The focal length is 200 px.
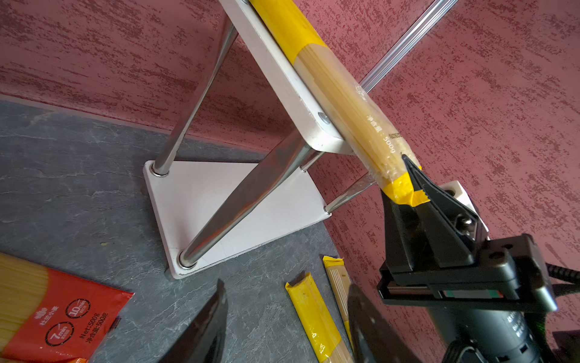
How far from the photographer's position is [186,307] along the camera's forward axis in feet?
1.092

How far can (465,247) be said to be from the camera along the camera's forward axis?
0.128 meters

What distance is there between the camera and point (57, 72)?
352mm

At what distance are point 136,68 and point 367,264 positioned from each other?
794 mm

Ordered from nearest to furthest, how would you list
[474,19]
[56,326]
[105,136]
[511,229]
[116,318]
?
[56,326], [116,318], [105,136], [511,229], [474,19]

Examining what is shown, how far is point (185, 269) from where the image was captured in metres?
0.301

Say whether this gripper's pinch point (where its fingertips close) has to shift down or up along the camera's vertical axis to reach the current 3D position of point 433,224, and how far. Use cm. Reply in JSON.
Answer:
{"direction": "up", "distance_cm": 2.3}

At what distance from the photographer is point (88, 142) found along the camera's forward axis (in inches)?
14.78

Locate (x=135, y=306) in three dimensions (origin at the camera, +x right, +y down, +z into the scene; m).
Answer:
(-0.219, 0.170, 0.293)

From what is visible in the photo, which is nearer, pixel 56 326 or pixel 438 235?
pixel 438 235

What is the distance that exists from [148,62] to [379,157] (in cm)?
46.3

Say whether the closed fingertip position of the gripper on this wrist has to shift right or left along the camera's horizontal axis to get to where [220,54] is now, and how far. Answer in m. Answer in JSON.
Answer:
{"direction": "left", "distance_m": 0.079}

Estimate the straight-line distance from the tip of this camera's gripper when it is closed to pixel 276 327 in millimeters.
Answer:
393

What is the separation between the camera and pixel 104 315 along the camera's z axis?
253mm

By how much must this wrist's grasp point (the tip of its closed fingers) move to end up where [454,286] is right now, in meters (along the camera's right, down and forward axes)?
(0.109, 0.014, 0.039)

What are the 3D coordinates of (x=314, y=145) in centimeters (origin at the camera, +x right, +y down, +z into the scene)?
(2.0, -2.4, 15.5)

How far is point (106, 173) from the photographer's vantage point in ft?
1.200

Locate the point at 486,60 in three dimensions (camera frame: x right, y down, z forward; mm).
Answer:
(510, -289, 523)

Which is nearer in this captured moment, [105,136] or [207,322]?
[207,322]

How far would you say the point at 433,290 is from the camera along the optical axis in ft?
0.471

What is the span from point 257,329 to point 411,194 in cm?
37.8

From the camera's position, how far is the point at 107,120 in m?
0.423

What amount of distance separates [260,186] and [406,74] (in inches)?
26.70

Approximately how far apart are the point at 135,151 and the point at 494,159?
0.835 metres

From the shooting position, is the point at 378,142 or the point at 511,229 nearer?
the point at 378,142

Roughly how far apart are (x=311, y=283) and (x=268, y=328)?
0.478 feet

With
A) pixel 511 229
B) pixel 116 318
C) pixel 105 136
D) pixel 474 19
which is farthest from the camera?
pixel 474 19
